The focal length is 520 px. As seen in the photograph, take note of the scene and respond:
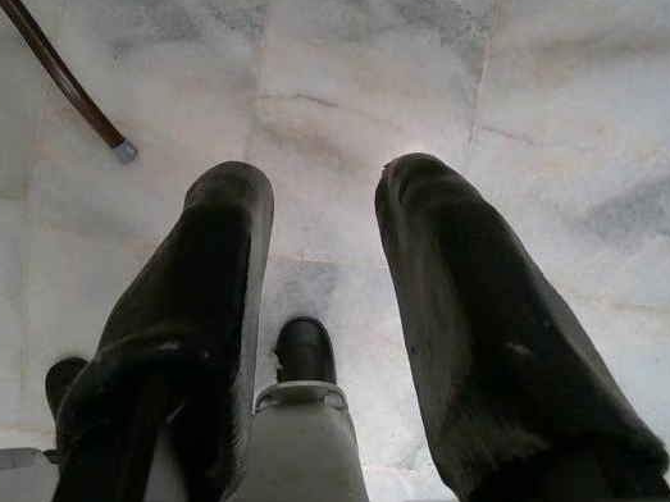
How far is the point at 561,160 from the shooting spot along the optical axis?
670mm

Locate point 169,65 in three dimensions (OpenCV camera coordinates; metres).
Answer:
(-0.213, -0.240, 0.651)

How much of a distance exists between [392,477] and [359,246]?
0.297 meters

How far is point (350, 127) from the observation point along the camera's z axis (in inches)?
25.97

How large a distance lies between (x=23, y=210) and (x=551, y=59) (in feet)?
2.324

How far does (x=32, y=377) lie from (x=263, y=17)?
0.553m

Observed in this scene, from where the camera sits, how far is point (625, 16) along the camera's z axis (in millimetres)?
670

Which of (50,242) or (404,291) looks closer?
(404,291)

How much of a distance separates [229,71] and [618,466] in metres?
0.661

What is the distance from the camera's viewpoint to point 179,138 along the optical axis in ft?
2.142

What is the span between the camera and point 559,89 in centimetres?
66.7

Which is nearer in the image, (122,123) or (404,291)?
(404,291)

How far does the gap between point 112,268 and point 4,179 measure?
0.183 metres

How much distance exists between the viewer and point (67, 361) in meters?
0.654

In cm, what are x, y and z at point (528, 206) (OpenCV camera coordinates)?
(24.6, -5.7, 67.2)

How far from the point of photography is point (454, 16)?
661mm

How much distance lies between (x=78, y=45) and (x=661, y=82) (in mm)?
753

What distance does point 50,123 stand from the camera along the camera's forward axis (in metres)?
0.647

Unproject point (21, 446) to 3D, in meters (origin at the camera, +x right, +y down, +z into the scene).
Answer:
(-0.406, 0.253, 0.662)

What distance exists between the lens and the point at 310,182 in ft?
2.166

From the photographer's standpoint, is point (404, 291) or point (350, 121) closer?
point (404, 291)
